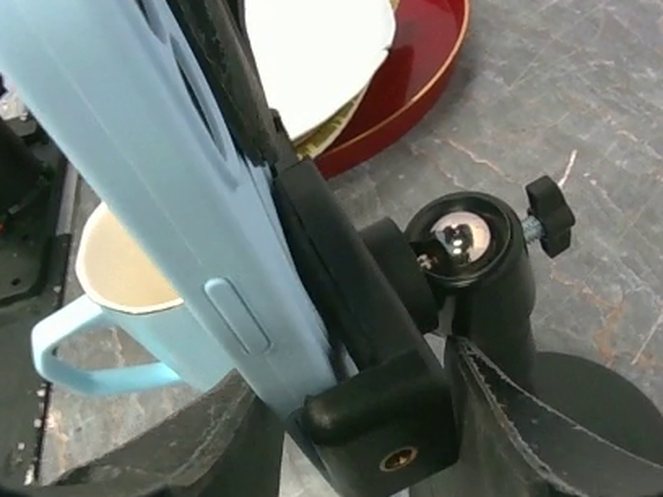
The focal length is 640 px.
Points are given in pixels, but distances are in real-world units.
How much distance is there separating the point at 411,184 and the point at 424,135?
4.4 cm

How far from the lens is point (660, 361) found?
28.5 cm

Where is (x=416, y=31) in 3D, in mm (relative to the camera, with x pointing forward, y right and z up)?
(494, 67, 168)

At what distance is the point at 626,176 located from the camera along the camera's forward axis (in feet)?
1.164

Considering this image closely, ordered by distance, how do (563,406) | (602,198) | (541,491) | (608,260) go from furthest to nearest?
(602,198) → (608,260) → (563,406) → (541,491)

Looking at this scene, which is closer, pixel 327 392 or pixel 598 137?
pixel 327 392

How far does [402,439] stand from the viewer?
0.105m

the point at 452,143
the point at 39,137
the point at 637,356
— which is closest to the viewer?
the point at 637,356

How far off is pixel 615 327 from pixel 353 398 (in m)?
0.243

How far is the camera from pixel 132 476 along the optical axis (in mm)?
74

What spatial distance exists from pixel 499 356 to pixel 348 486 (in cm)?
5.5

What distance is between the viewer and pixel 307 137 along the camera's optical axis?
1.222 ft

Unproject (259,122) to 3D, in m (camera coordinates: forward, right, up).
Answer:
(0.100, -0.011, 0.019)

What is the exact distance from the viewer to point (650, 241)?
0.325 meters

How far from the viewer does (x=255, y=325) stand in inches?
3.56

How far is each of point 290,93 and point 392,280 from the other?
0.318 m

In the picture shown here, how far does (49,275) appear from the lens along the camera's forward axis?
43.0 centimetres

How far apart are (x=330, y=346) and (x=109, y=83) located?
0.058 metres

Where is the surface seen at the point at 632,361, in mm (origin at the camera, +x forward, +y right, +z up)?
(288, 142, -53)

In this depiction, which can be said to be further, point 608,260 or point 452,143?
point 452,143

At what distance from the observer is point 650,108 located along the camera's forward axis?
382 millimetres

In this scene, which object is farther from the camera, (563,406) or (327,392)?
(563,406)

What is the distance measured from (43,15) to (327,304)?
6.4cm
